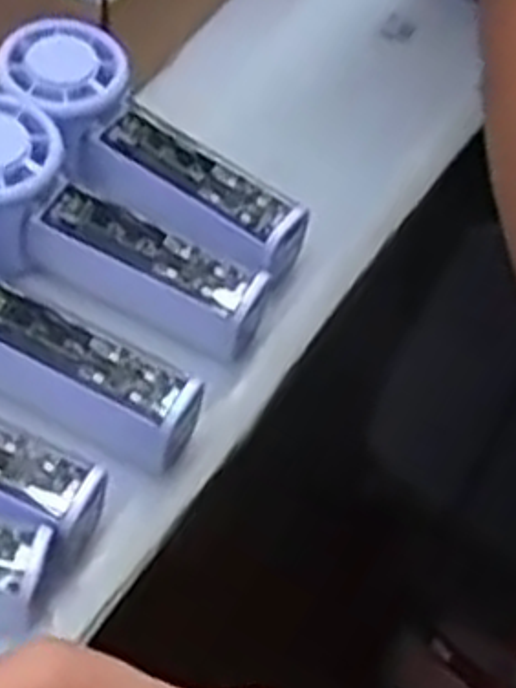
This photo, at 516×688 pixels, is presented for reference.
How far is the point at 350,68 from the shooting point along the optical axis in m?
0.78

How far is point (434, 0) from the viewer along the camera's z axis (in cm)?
71.4

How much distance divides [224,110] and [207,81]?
0.85 inches

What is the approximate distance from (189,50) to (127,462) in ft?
1.31

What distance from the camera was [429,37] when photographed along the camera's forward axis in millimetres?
738

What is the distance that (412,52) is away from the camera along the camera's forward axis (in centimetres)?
75.0

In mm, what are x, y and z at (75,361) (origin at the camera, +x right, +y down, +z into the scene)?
(-68, 7, 479)

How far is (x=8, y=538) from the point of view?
432 millimetres

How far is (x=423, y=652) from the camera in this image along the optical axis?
1.01 m

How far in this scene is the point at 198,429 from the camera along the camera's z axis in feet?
1.70

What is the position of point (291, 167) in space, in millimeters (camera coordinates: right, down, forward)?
(21, -115, 850)

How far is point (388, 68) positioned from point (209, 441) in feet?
1.11

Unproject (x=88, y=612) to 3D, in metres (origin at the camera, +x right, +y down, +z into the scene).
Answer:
(-0.062, 0.099, 0.466)

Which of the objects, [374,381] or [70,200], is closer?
[70,200]

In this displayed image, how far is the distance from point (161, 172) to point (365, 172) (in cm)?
30.2

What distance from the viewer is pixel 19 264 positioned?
547 mm

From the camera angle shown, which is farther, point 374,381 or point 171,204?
point 374,381

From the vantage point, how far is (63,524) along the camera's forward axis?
17.54 inches

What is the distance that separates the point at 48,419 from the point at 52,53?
0.17m

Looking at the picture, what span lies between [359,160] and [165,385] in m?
0.38

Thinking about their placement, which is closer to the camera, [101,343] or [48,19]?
[101,343]

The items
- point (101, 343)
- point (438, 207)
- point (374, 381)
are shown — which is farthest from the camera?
point (374, 381)

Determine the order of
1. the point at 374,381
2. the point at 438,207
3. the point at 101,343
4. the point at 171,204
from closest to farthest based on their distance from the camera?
the point at 101,343 → the point at 171,204 → the point at 438,207 → the point at 374,381
